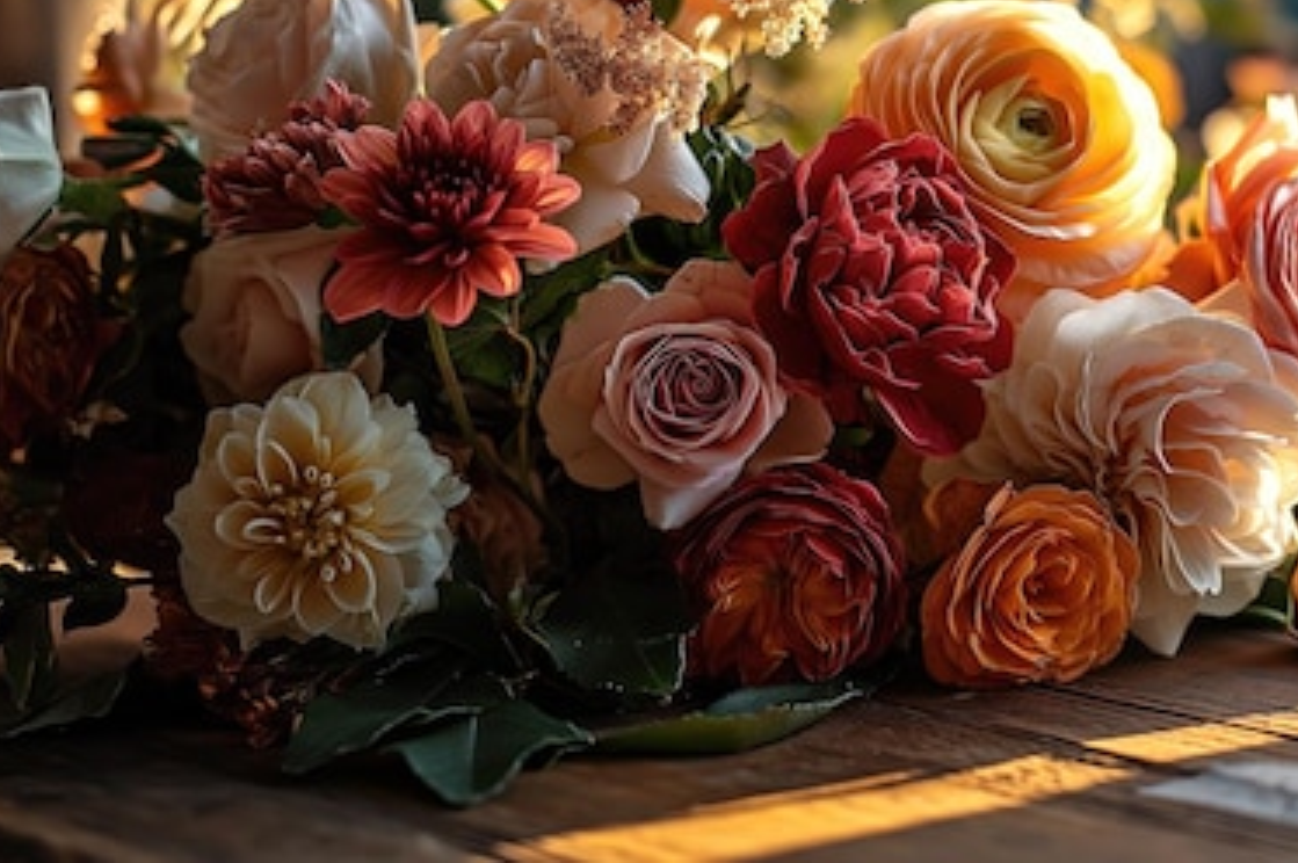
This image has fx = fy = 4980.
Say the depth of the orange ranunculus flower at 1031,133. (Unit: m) Approximately 1.262 m.
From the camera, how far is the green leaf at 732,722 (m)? 1.176 m, roughly.
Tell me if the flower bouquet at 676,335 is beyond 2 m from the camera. No.
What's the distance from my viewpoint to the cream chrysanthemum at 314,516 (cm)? Its depth is about 118.2 cm.
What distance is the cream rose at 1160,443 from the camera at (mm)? About 1234 mm from the camera.
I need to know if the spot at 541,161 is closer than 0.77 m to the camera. No.
